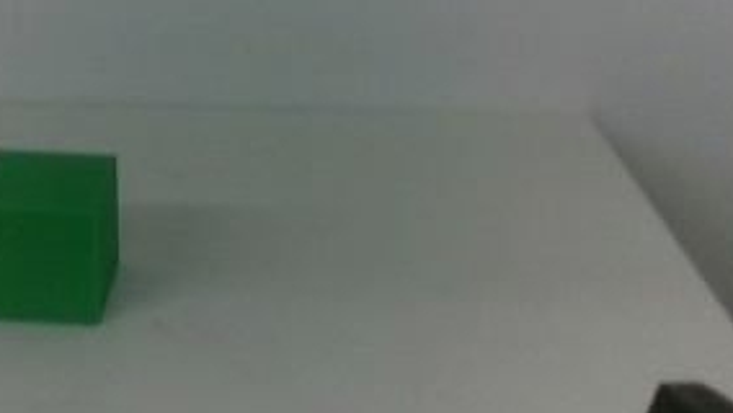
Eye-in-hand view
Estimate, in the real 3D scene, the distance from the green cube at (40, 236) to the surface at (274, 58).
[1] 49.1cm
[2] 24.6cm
2
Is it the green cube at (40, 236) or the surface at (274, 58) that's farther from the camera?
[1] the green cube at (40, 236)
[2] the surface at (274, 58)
2
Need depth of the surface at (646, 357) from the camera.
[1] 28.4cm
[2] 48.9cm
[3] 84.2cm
2
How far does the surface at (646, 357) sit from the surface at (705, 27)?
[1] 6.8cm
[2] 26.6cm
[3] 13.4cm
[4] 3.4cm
2
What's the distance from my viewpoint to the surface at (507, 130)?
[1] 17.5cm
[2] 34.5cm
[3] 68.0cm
3
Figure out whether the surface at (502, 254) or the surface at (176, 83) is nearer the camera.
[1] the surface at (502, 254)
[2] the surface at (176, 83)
1
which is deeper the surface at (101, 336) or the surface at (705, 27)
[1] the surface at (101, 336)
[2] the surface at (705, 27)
2
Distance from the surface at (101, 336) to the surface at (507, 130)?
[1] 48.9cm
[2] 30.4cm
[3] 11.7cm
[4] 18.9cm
2
